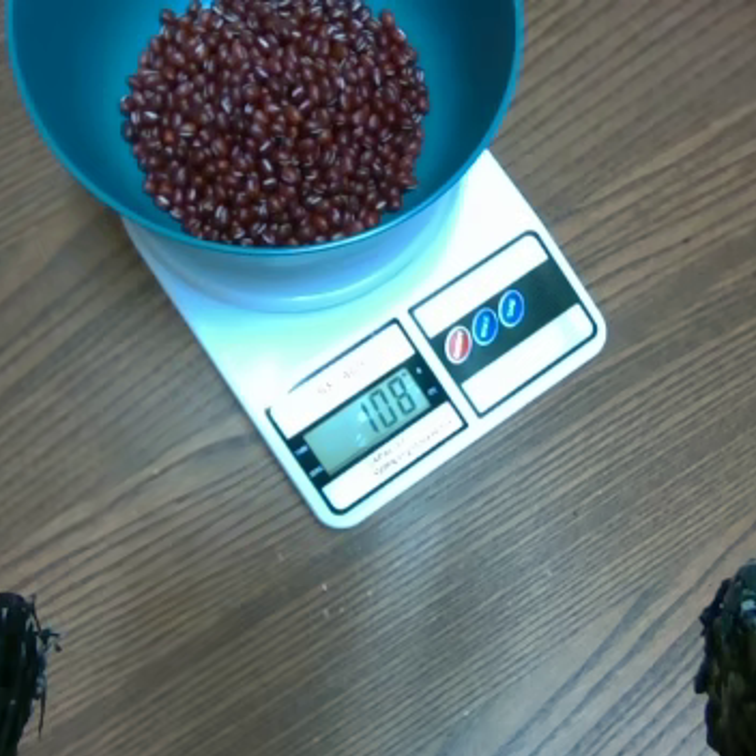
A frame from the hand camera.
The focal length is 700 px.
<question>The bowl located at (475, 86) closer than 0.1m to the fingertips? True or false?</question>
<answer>false</answer>
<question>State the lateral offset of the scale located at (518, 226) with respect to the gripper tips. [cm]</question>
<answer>6.0cm to the right</answer>
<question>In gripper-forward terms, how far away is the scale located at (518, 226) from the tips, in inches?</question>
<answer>9.2in</answer>
